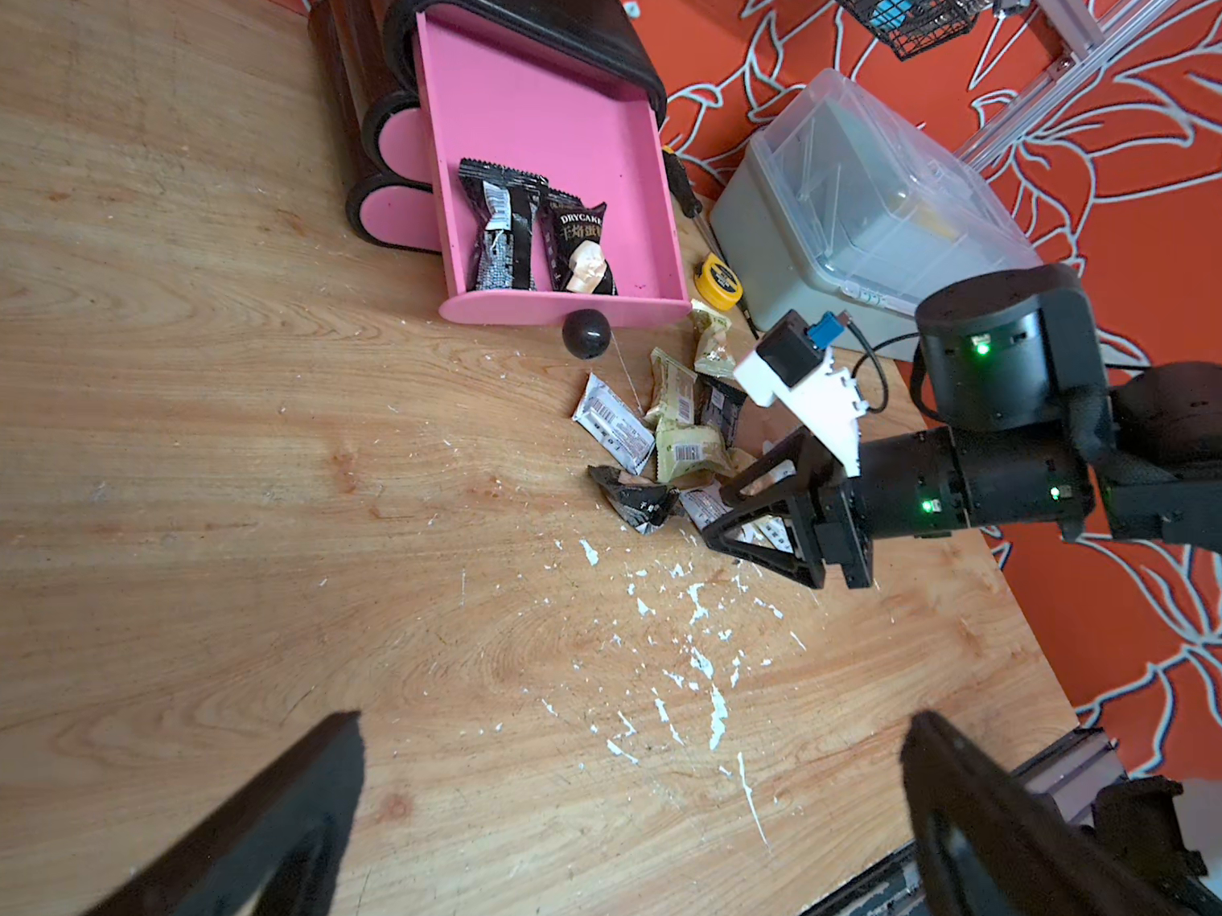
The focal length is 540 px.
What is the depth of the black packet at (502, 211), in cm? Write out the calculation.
True size ≈ 7.3 cm
Opposite edges: (501, 287), (503, 165)
Size in the image = √((503 − 501)² + (287 − 165)²) = 122 px
Depth = focal length × true size ÷ size in the image = 540 × 7.3 ÷ 122 = 32.3 cm
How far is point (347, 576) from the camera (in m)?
0.29
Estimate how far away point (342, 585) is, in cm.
28.4
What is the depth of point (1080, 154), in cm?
71.4
